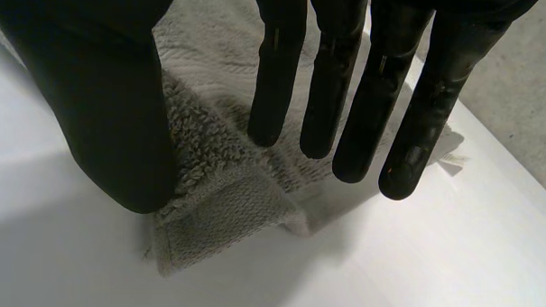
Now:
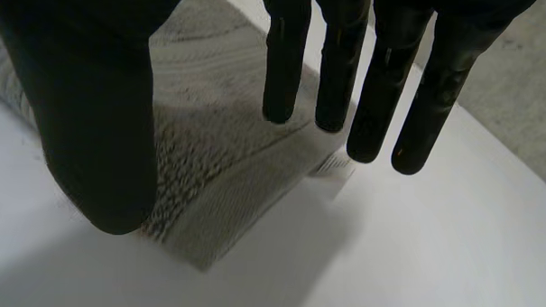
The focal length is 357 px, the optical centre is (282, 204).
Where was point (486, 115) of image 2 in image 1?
[543, 171]
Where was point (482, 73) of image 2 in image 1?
[543, 130]
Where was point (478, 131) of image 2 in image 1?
[536, 188]
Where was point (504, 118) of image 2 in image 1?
out of view
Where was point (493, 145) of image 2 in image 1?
out of view
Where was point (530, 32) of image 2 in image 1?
out of view
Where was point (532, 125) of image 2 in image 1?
out of view
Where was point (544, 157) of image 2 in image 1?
out of view
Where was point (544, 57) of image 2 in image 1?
out of view
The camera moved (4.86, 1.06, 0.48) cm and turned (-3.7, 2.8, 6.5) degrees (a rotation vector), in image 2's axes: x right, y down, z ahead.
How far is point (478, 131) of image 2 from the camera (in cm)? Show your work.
Same point in image 1: (536, 188)
Lens distortion: small
Without the rotation = (536, 188) rotated by (3.7, -2.8, -6.5) degrees = (508, 139)
Shift in x = 508 − 478 = 30 px
Pixels from centre = 508 − 282 = 226 px
Depth = (focal length × move right − pixels from centre × move ahead) ÷ shift = (357 × 4.86 − 226 × 0.48) ÷ 30 = (1735.02 − 108.48) ÷ 30 = 1626.54 ÷ 30 = 54.2 cm
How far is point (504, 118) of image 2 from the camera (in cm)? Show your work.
Same point in image 1: out of view, so can't triangulate
Depth ≈ 56.5 cm
